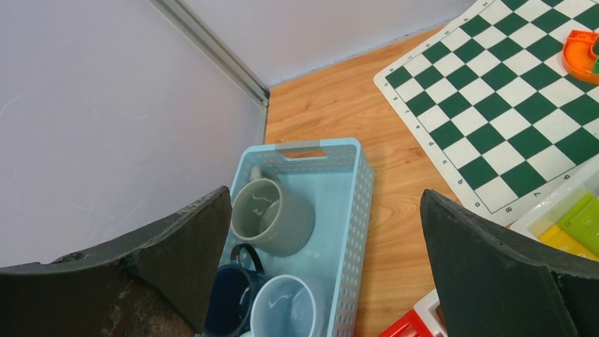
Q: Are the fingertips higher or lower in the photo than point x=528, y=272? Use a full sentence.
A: In the photo, the fingertips appear higher than point x=528, y=272.
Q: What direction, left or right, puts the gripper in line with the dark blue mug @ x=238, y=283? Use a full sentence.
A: The dark blue mug @ x=238, y=283 is positioned to the gripper's left.
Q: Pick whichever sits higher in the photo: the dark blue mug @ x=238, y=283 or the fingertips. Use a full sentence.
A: In the photo, the fingertips appear higher than the dark blue mug @ x=238, y=283.
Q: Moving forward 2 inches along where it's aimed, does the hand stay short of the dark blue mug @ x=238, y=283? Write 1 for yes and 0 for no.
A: 1
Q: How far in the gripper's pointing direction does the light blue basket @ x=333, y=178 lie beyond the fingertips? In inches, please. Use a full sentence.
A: The remaining forward travel before the fingers are even with the light blue basket @ x=333, y=178 is 8.8 inches.
